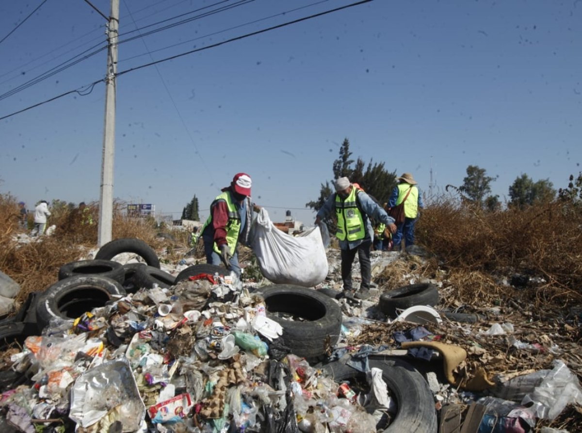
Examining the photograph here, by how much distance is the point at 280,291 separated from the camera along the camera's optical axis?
4.00 meters

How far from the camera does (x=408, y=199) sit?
7195mm

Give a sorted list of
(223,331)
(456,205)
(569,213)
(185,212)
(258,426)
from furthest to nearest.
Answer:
(185,212)
(456,205)
(569,213)
(223,331)
(258,426)

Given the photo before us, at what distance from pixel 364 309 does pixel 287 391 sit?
8.57ft

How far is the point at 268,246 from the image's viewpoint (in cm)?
501

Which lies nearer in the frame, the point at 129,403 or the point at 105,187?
the point at 129,403

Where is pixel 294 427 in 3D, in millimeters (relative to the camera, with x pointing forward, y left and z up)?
(2279, -22, -1281)

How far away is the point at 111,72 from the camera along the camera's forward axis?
30.6 feet

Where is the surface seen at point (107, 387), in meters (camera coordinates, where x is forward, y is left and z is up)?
(2.43, 1.19, -1.11)

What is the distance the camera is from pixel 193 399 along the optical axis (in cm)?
247

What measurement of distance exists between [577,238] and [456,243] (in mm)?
1810

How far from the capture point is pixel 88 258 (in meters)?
7.97

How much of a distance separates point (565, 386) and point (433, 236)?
4.92m

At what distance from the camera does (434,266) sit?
6.61 meters

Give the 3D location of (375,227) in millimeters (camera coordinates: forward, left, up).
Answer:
(7801, -1750, -227)

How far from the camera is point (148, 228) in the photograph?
11.6m

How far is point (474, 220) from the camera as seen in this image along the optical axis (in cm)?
723

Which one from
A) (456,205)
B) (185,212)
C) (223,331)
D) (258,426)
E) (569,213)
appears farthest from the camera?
(185,212)

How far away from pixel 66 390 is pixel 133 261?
20.2 ft

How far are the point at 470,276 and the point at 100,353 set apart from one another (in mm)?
5049

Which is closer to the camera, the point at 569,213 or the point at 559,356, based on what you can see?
the point at 559,356

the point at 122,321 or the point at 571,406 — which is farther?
the point at 122,321

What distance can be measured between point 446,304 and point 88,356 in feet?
14.4
